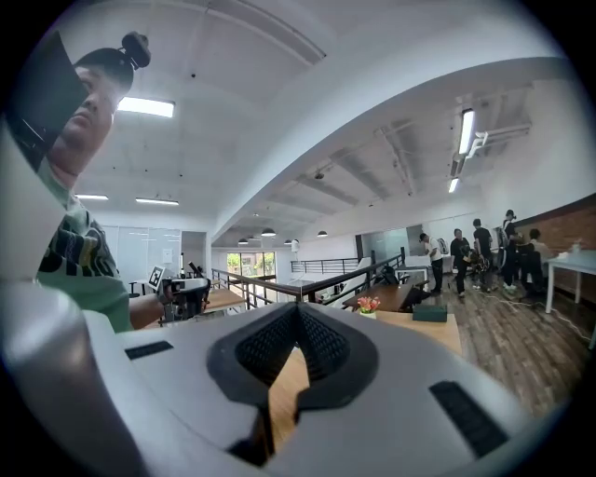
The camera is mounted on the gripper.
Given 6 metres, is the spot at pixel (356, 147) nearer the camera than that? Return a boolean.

true

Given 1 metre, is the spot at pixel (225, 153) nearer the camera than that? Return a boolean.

false

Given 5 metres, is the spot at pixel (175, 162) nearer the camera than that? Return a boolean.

true

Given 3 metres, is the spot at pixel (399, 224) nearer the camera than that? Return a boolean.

false

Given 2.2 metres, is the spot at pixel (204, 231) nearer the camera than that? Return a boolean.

false

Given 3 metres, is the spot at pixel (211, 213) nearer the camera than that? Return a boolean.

false

